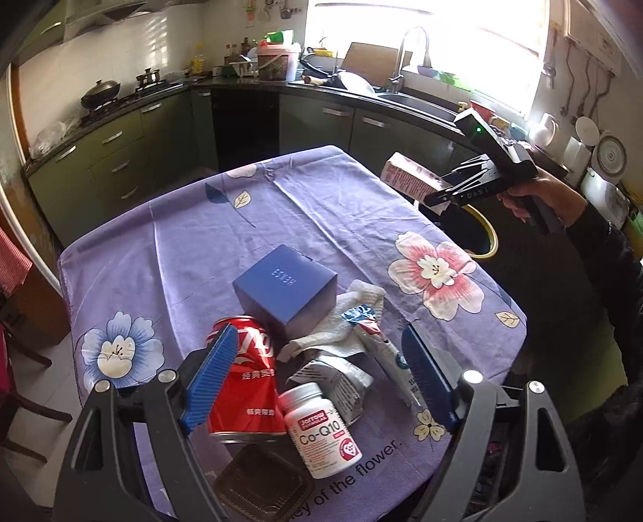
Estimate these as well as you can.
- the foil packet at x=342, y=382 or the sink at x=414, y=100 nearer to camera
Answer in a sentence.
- Of the two, the foil packet at x=342, y=382 and the sink at x=414, y=100, the one nearest the camera is the foil packet.
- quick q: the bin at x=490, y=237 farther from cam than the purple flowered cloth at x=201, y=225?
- Yes
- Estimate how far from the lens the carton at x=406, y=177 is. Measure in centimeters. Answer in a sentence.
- From the lens, the carton at x=406, y=177 is about 33.2 centimeters away.
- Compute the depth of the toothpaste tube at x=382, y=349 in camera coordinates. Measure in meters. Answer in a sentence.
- The toothpaste tube at x=382, y=349 sits 0.221 meters from the camera.
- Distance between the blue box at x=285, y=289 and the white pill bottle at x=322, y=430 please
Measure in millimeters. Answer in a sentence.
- distance from the blue box at x=285, y=289 to the white pill bottle at x=322, y=430 is roughly 130 millimeters
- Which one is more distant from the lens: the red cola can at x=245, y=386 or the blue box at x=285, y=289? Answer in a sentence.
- As for the red cola can at x=245, y=386 and the blue box at x=285, y=289, the farther away is the blue box.
